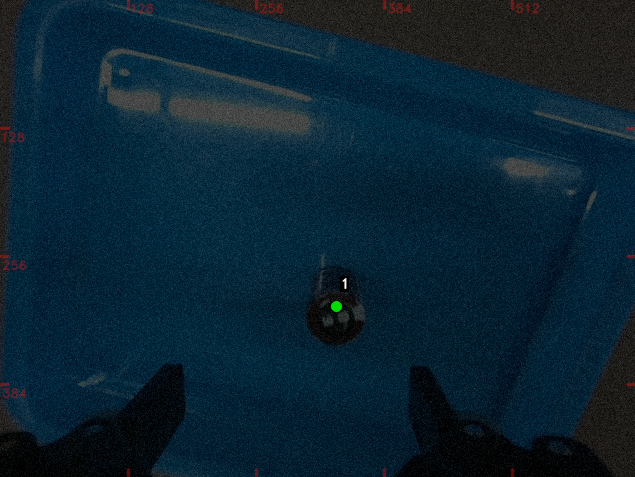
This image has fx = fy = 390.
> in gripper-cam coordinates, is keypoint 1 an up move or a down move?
Up.
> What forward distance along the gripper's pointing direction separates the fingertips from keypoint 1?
0.032 m.
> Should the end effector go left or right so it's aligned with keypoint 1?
Right.
